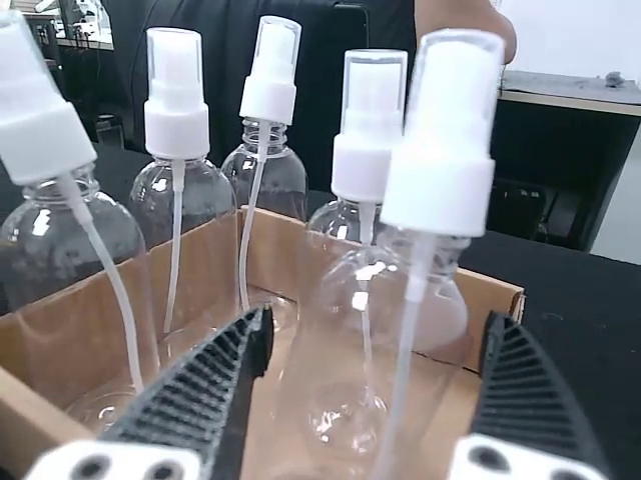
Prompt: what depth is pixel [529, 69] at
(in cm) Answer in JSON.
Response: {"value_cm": 155.2}

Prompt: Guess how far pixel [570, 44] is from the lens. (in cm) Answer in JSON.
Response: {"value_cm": 147.5}

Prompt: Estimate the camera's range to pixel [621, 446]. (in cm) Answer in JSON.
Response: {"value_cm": 17.3}

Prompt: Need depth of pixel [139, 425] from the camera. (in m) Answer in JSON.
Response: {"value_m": 0.084}

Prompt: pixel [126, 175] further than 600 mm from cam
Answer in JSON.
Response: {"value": false}

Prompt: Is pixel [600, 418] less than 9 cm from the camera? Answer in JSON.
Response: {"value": false}

